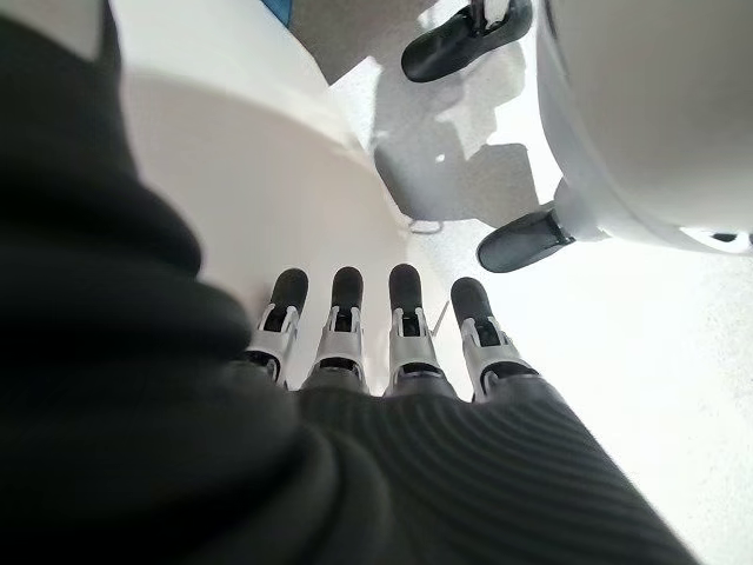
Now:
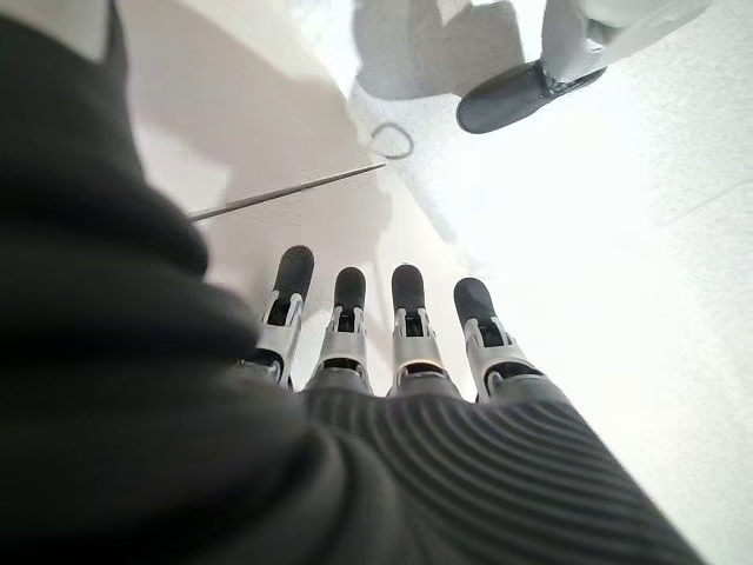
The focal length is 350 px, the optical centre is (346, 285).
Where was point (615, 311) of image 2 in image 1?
[687, 476]
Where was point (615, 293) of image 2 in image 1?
[687, 456]
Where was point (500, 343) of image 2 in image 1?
on the gripper
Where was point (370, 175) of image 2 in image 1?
hidden
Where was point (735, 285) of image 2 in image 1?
out of view
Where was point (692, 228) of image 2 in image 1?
out of view
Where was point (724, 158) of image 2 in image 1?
out of view
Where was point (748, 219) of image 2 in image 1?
out of view
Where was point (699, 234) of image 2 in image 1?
out of view
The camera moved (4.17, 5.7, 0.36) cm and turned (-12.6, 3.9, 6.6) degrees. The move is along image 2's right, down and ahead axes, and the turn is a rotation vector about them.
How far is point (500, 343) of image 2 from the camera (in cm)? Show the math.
Match in image 1: it moves with the camera, so can't triangulate
Depth: about 10.0 cm
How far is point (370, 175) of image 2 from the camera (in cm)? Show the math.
Match in image 1: hidden, so can't triangulate
Depth: about 38.6 cm
